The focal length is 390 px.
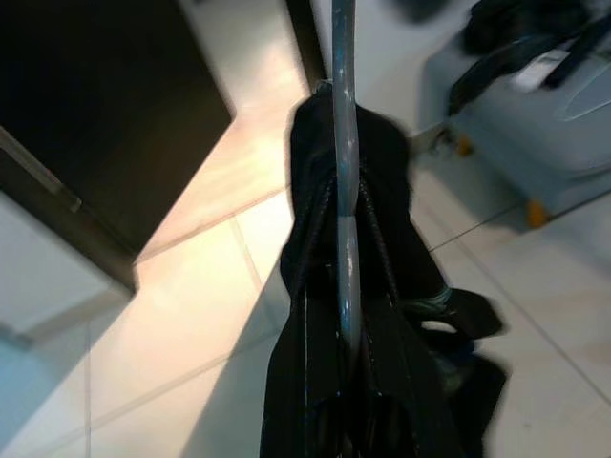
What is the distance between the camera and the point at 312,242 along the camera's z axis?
0.280ft

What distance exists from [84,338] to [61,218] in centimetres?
39.2

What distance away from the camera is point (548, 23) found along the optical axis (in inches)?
32.07

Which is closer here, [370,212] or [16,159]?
[370,212]

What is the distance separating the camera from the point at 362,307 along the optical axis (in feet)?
0.256

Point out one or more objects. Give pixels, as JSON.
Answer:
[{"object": "hanger", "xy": [344, 190]}]

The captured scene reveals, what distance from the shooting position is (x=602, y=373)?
2.459 ft

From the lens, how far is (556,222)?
0.928 meters

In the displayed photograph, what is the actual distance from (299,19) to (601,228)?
2.757 ft

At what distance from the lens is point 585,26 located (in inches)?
32.19

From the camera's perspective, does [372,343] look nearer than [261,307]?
Yes

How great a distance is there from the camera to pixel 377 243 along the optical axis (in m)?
0.088

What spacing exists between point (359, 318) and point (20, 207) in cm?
100.5

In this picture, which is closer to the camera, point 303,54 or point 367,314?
point 367,314

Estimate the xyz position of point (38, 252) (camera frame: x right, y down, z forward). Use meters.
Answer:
(-0.623, 0.067, 0.912)

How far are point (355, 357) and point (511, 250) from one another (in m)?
0.986

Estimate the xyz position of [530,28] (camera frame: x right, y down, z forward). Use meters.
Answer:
(0.481, -0.414, 0.815)

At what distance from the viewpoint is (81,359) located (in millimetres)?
1081
